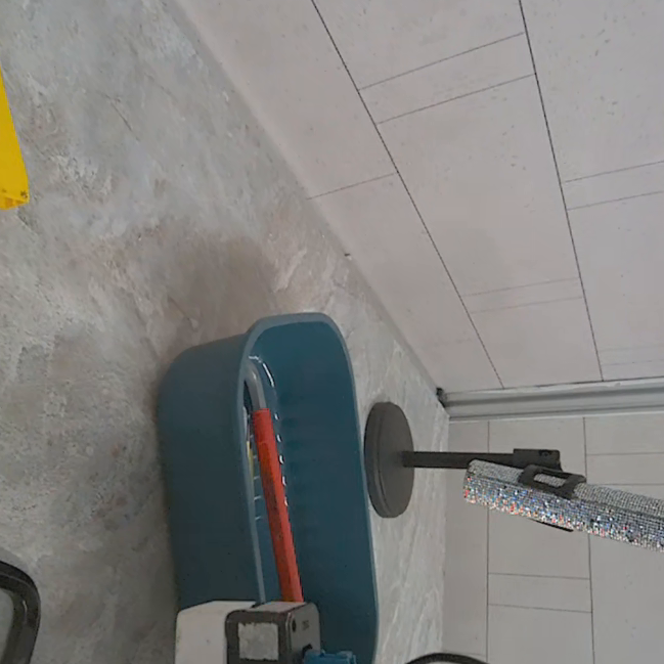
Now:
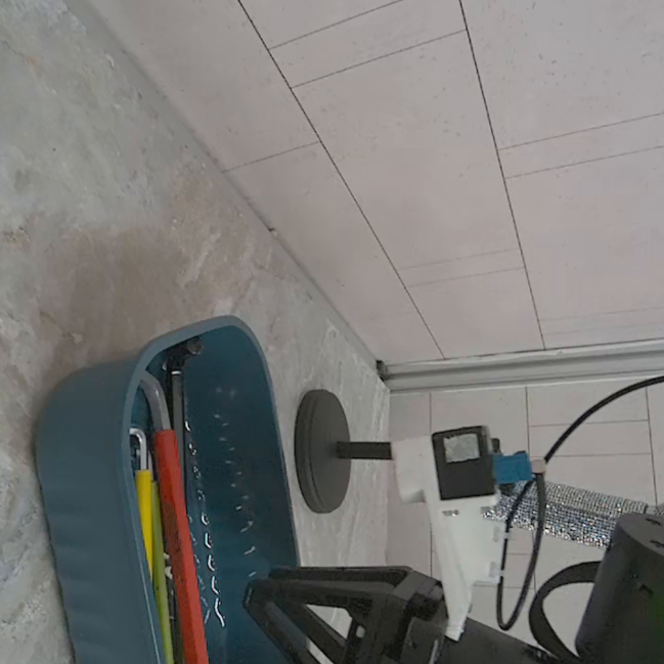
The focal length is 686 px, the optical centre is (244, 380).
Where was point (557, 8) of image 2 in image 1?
[617, 55]
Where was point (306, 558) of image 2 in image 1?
[375, 554]
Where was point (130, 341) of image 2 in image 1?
[235, 328]
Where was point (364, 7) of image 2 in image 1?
[445, 53]
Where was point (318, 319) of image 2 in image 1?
[387, 338]
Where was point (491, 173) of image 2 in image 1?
[554, 203]
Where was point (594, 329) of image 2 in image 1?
[652, 361]
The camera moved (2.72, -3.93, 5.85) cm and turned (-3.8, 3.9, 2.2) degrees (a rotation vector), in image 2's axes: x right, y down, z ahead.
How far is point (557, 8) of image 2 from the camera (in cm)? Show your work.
In image 1: (617, 55)
Lens distortion: small, but non-square pixels can throw off triangulation
Depth by eye ~ 39.8 cm
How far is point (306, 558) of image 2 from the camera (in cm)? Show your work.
In image 1: (375, 554)
Lens distortion: small, but non-square pixels can throw off triangulation
Depth by eye ~ 62.4 cm
